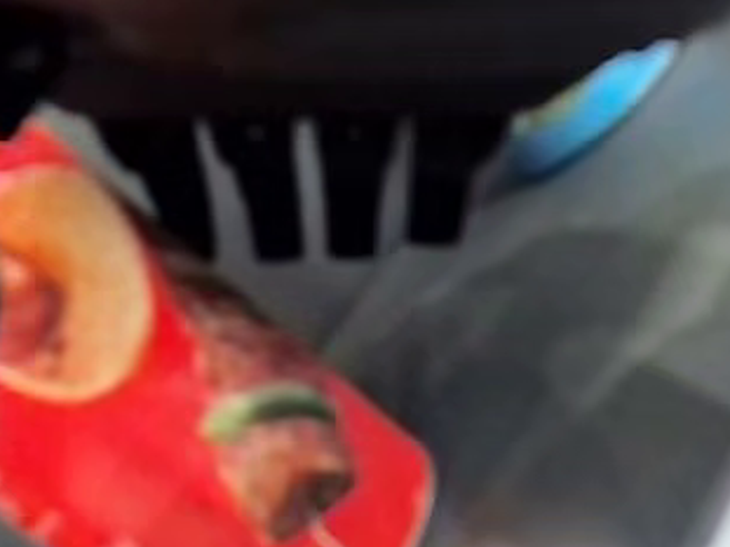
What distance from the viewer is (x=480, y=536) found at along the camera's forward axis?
121mm

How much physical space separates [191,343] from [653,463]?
0.234 ft

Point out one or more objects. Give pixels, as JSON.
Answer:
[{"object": "can", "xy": [184, 468]}]

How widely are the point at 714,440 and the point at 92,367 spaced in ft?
0.30

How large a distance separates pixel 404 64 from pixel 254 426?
0.211 ft

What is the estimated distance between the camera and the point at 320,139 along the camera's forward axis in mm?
89

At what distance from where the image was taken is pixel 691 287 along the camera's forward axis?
0.12m

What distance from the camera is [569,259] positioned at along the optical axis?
0.15m

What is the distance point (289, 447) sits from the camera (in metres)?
0.11

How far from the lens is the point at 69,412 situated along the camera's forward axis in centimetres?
10.1

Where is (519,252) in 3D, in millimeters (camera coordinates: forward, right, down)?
(162, 35, -5)

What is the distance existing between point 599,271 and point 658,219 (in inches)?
0.56

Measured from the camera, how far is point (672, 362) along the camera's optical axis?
0.378 ft

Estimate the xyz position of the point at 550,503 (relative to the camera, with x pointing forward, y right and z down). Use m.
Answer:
(0.115, 0.029, 0.037)

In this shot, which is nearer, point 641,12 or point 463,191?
point 641,12

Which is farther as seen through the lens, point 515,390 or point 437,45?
point 515,390

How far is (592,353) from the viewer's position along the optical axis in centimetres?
12.8

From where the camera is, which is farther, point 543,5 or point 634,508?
point 634,508
